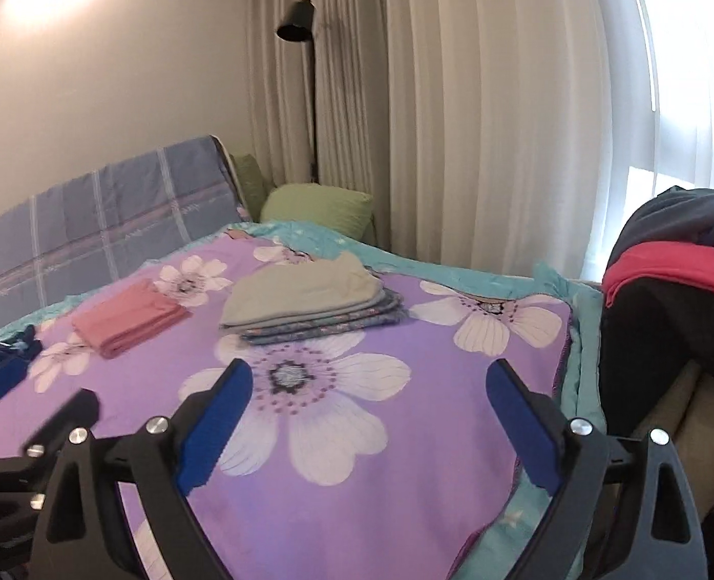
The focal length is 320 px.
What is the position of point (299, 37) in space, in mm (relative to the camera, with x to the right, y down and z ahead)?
(-209, -869, 816)

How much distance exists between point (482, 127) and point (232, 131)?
4.136 ft

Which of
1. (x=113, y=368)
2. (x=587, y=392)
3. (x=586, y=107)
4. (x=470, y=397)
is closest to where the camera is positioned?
(x=587, y=392)

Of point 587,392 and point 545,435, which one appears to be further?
point 587,392

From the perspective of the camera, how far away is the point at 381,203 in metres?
1.07

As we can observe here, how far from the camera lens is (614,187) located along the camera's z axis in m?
0.63

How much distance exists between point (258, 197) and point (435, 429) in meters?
1.33

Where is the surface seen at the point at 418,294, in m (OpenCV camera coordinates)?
(0.097, 0.008, 0.492)

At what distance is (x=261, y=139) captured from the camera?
4.811 feet

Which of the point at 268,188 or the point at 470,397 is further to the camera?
the point at 268,188

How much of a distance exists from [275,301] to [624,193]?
929 mm

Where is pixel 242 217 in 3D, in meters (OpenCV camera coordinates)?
(-0.462, -0.286, 1.179)

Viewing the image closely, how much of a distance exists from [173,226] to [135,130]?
0.58 metres

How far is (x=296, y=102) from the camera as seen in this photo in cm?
118.0

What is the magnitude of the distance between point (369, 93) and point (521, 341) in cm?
91.4

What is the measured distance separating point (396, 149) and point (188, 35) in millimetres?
1279

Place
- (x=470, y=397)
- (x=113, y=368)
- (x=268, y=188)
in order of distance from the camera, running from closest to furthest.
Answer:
(x=470, y=397), (x=113, y=368), (x=268, y=188)

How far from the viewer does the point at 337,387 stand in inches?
12.52

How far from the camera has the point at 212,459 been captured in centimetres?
7.8

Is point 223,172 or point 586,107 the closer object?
point 586,107

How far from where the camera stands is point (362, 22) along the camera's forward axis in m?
0.76

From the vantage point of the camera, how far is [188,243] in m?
1.05

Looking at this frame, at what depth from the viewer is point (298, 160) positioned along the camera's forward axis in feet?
4.30
